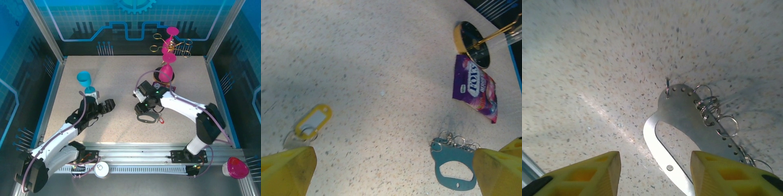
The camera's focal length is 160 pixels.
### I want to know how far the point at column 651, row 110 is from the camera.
185 mm

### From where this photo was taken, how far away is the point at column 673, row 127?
182 mm

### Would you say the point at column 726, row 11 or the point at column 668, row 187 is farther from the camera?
the point at column 668, row 187

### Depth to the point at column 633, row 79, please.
185 mm

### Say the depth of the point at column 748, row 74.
163 mm

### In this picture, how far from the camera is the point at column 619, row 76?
188 mm

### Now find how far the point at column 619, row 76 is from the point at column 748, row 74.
140 mm

